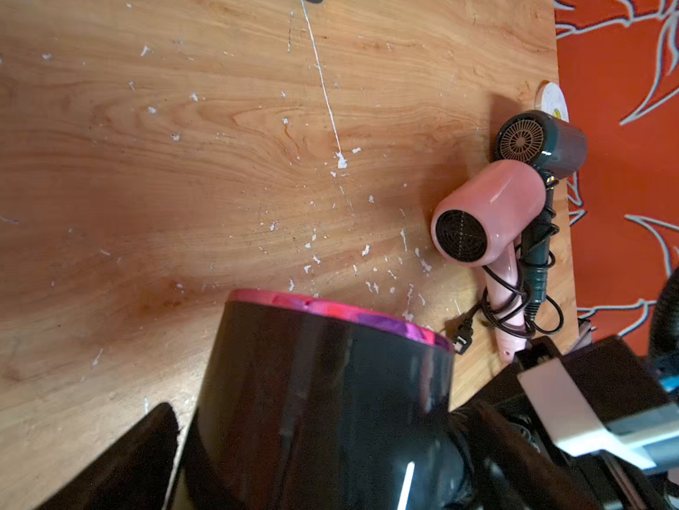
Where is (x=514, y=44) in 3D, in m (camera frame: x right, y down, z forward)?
(0.260, -0.296, 0.457)

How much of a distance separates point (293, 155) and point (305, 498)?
204mm

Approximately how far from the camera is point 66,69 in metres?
0.142

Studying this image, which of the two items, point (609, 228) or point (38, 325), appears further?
point (609, 228)

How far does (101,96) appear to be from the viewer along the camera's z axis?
15.2 centimetres

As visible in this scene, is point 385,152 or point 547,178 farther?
point 547,178

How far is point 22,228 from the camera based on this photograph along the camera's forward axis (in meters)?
0.133

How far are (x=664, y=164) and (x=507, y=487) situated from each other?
74.6 centimetres

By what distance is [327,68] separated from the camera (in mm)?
244

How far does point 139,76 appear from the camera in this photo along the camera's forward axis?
0.162 m

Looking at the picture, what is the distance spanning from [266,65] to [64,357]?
20.9 centimetres

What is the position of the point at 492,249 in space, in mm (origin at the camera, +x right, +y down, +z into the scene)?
(142, -6, 288)

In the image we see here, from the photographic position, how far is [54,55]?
139mm

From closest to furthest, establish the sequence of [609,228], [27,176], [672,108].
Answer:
[27,176] → [672,108] → [609,228]

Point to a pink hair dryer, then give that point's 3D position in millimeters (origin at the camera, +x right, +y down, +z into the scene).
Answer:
(489,208), at (139, -42, 288)

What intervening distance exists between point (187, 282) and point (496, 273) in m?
0.319

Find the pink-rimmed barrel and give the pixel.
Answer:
(328,360)

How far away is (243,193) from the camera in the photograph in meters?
0.201

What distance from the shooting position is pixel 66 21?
0.142 meters
